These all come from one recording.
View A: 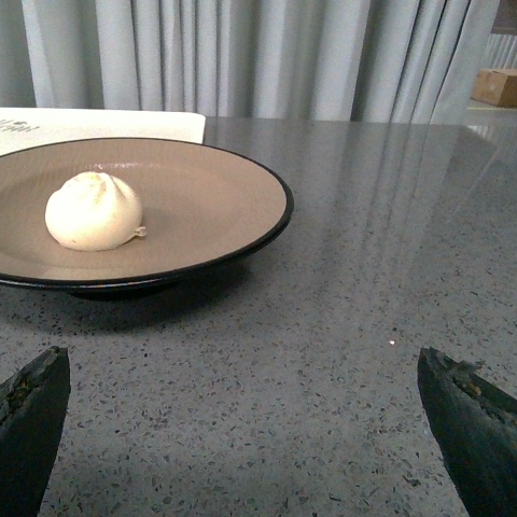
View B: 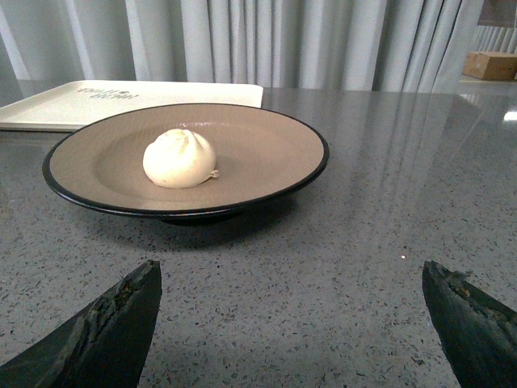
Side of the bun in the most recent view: left.
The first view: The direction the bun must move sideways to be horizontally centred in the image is right.
